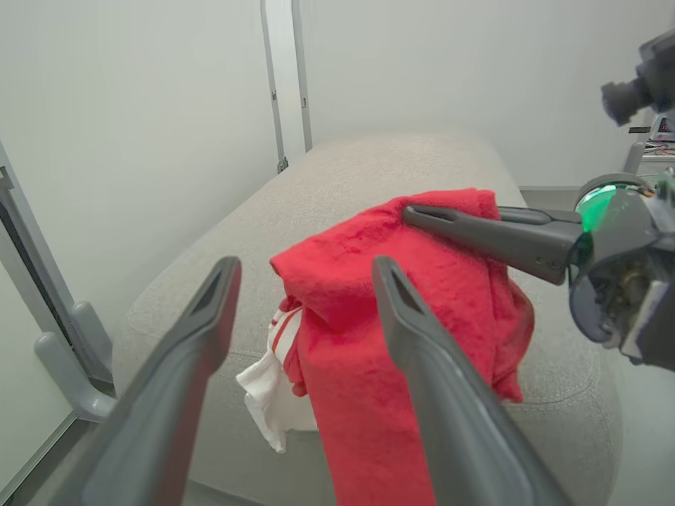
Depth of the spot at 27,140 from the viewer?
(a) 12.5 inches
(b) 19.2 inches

(b)

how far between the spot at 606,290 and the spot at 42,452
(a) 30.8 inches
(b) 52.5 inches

(a)

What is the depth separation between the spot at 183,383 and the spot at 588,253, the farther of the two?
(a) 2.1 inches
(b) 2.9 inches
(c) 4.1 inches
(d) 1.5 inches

(b)

